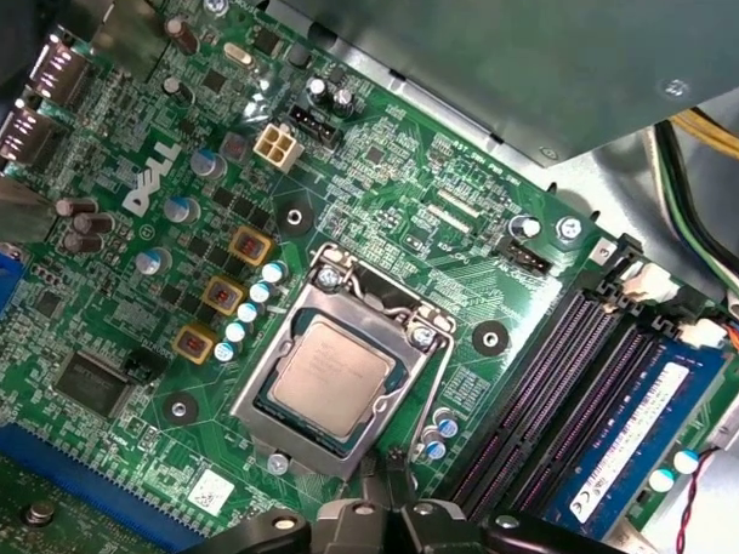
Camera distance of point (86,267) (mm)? Point (86,267) sits about 157 mm away.
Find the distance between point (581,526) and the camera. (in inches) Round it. Point (581,526) sits about 5 in away.
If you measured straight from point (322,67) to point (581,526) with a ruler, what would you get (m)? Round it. The distance is about 0.16 m.
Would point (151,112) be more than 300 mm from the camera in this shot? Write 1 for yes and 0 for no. 0
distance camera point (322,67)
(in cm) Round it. It's roughly 15 cm from the lens.
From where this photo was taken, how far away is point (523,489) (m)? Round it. Its depth is about 0.16 m.
